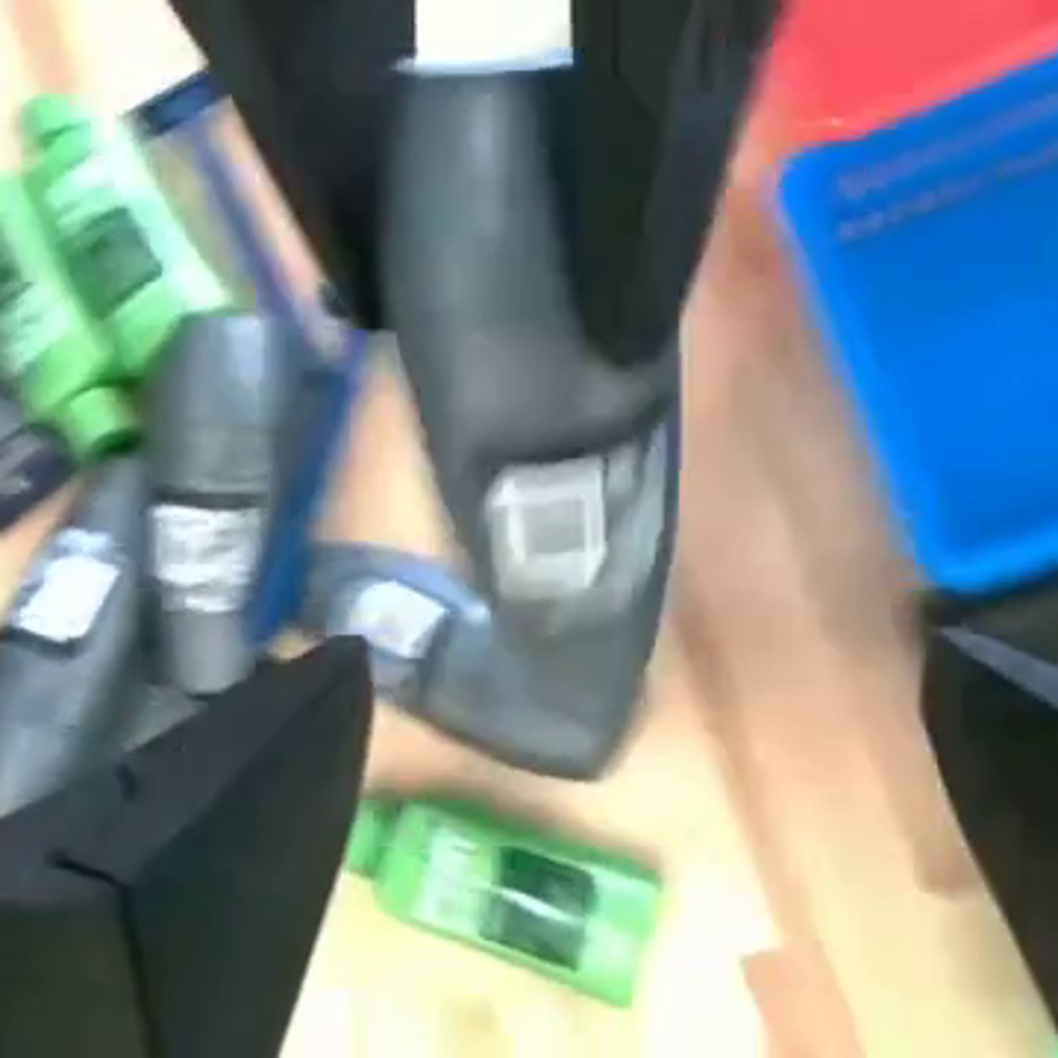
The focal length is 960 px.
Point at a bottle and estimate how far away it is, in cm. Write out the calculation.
Position in the image: (548, 900)
Edges: (480, 948), (522, 826)
Span in pixels = sqrt((522 - 480)**2 + (948 - 826)**2) = 129 px
Actual span ~ 3.4 cm
Distance = focal length * actual span / span in pixels = 960 * 3.4 / 129 = 25.3 cm
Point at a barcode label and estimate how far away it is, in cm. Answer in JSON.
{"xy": [392, 615], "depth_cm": 27.0}
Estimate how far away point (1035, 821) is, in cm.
8.6
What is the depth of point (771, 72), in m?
0.294
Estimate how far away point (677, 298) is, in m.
0.130
